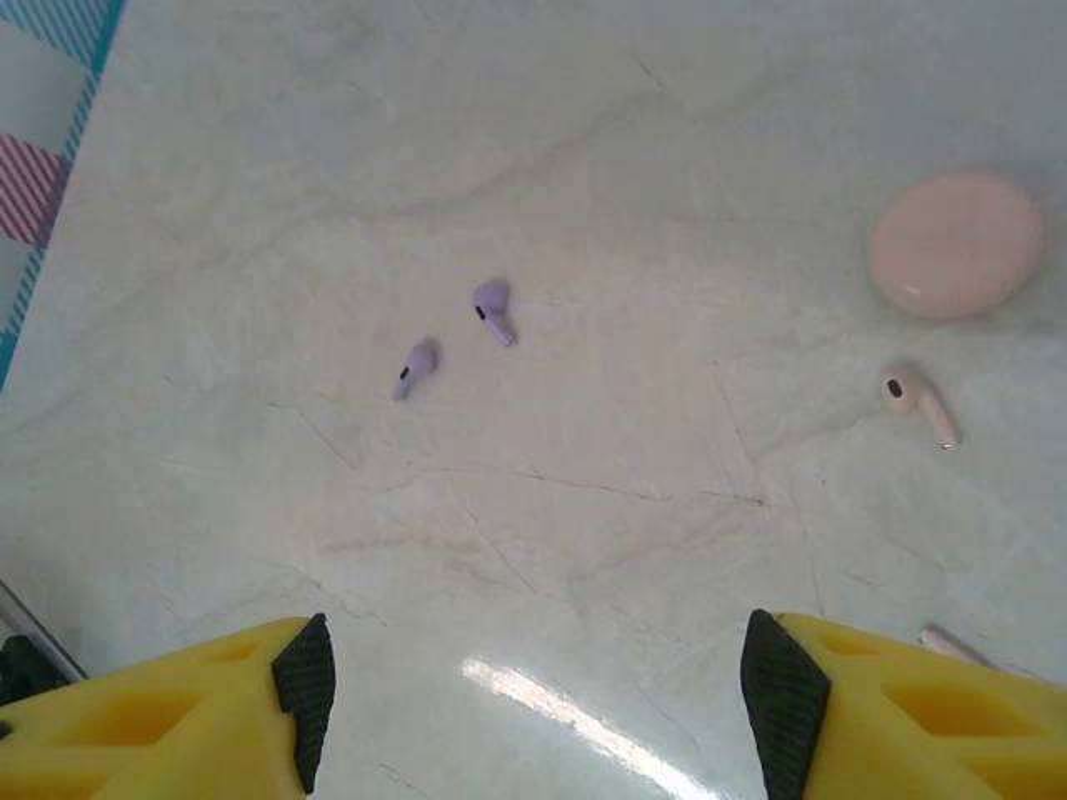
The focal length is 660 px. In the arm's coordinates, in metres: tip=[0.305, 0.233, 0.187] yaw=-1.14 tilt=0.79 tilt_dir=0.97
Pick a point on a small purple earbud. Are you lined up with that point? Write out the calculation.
Small purple earbud: at (490, 295)
Where the gripper would land if lowered straight down: (754, 574)
Gap right in the image ~ -0.114 m
Gap up in the image ~ 0.132 m
Image right, in the arm's axes = (cos(yaw), sin(yaw)) = (cos(-1.14), sin(-1.14)) = (0.418, -0.909)
Image up, in the arm's axes = (-sin(yaw), cos(yaw)) = (0.909, 0.418)
Move = gap right * image right + gap up * image up = -0.114 * (0.418, -0.909) + 0.132 * (0.909, 0.418) = (0.072, 0.159) m
Target = tip + move = (0.305, 0.233) + (0.072, 0.159) = (0.377, 0.392) m
Length of the move = sqrt(0.072**2 + 0.159**2) = 0.175 m
Lined up (within 0.02 m)? 0.175 >= 0.02, so no
